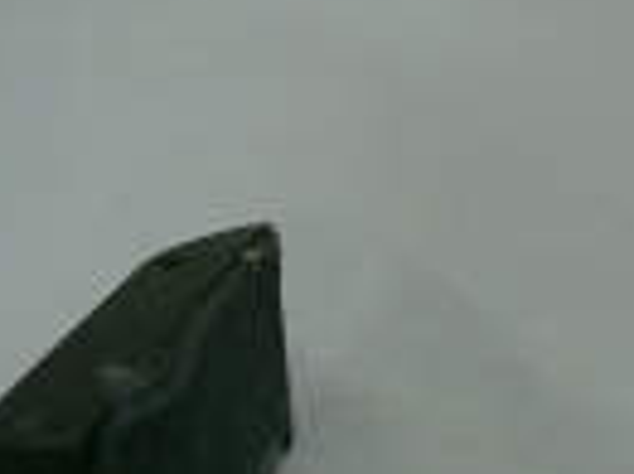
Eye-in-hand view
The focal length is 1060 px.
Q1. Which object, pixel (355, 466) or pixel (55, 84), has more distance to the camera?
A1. pixel (55, 84)

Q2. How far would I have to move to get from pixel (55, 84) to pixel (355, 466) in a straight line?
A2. 6.6cm

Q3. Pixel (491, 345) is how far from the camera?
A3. 12.1cm

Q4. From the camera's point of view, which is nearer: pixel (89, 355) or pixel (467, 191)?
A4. pixel (89, 355)

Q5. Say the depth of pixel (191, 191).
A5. 13.7cm

